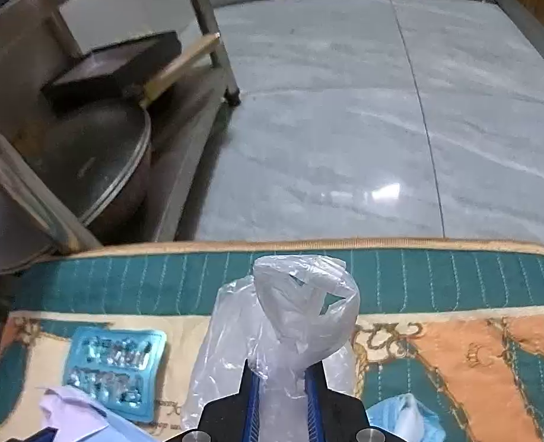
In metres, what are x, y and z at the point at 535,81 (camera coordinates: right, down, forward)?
(0.679, -0.404, 0.732)

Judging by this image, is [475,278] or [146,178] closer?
[475,278]

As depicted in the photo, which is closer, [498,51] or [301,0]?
[498,51]

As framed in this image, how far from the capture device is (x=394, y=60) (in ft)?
2.776

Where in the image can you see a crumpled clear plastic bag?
(284, 315)

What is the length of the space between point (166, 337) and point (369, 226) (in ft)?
1.277

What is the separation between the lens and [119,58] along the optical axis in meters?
0.614

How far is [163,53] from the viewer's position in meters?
0.606

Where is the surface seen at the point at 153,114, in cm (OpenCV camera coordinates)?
(-23.1, -21.6, 67.6)

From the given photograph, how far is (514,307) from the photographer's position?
0.208m

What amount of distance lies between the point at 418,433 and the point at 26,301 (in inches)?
14.35

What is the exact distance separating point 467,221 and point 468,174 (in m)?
0.109

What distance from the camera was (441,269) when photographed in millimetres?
241

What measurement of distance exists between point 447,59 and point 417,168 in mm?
453

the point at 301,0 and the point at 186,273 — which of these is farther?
the point at 301,0

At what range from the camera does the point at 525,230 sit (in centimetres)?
49.5

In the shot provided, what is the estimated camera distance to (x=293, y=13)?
3.783 ft

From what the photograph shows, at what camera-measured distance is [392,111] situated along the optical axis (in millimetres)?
719
